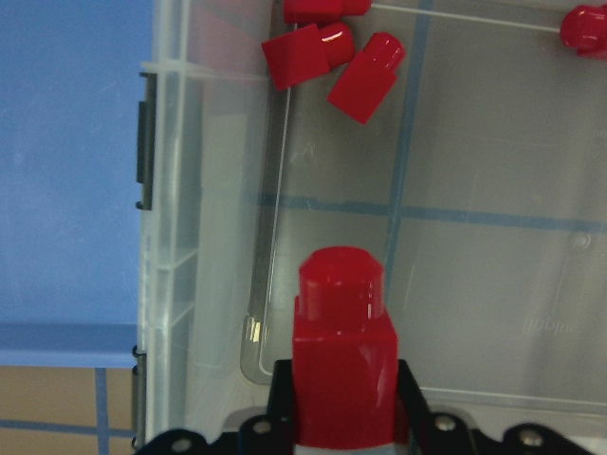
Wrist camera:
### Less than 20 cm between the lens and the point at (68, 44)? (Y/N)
N.

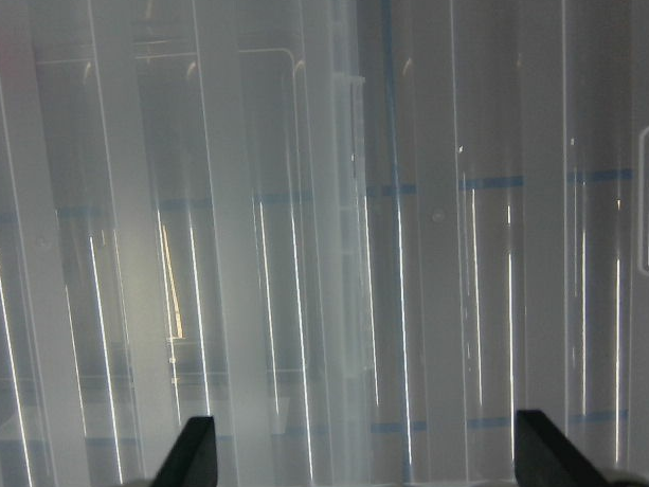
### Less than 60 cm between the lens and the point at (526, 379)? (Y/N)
Y.

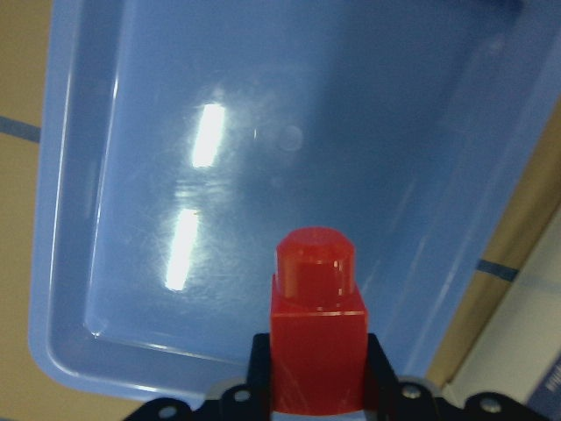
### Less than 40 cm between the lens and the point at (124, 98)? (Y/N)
Y.

